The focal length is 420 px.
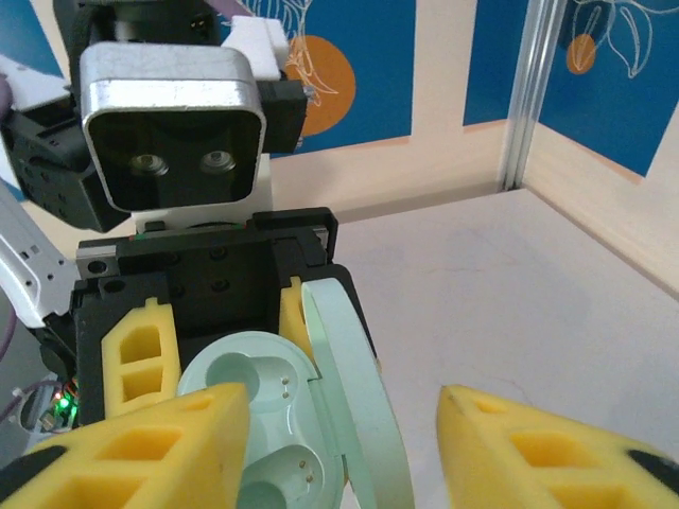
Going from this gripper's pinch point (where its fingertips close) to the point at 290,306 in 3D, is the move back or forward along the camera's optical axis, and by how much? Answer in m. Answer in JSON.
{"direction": "forward", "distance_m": 0.051}

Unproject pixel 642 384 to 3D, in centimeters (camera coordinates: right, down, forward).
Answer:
(35.8, 15.2, 48.4)

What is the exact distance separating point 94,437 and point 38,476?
0.40 inches

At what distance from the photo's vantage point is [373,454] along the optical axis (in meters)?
0.085

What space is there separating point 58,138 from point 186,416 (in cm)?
22.5

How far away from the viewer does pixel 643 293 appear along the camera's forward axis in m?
0.600

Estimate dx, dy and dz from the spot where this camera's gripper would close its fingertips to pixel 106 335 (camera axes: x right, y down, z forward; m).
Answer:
(-0.071, -0.009, 0.030)

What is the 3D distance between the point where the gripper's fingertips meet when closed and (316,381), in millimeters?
24

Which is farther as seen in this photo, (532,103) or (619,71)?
(532,103)

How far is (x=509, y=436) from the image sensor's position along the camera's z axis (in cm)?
6.8

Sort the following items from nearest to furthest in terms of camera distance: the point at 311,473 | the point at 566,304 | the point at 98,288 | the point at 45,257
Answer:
the point at 311,473 < the point at 98,288 < the point at 45,257 < the point at 566,304

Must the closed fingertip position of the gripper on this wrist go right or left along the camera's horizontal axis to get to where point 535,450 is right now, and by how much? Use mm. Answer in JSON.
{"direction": "right", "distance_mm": 32}

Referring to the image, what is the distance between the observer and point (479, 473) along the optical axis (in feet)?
0.224

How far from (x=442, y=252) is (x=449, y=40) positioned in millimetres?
360

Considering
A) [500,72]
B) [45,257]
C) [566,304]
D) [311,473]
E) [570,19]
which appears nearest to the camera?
[311,473]

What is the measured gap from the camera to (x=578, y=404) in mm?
468

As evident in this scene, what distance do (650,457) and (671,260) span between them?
2.284 ft

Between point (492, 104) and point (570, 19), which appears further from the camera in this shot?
point (492, 104)

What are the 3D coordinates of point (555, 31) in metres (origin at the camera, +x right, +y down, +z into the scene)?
(0.375, -0.384, 0.710)

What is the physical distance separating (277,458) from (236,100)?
0.307 feet

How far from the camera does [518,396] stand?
482 mm

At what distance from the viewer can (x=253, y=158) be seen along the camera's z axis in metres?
0.124

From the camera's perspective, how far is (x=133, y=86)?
100 mm

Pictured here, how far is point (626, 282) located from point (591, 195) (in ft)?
0.574

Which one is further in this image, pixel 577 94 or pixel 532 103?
pixel 532 103

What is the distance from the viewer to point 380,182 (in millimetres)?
832

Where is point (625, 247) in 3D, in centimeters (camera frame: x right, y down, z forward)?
(46.8, -1.1, 67.1)
